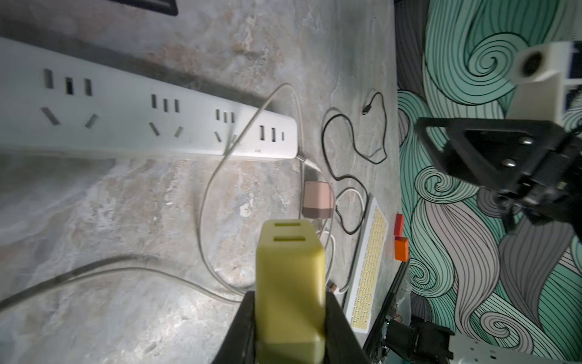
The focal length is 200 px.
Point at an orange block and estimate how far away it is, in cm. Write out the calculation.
Location: (401, 241)
Endpoints: (401, 237), (401, 261)
Apparent span = 261 − 237 = 24 px
True span ≈ 6.7 cm
Depth = focal length × true span / apparent span = 200 × 6.7 / 24 = 55.8 cm
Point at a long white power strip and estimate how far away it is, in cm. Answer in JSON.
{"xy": [77, 108], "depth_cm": 10.1}
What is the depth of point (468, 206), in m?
0.59
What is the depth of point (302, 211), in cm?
26.6
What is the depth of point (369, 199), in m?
0.43
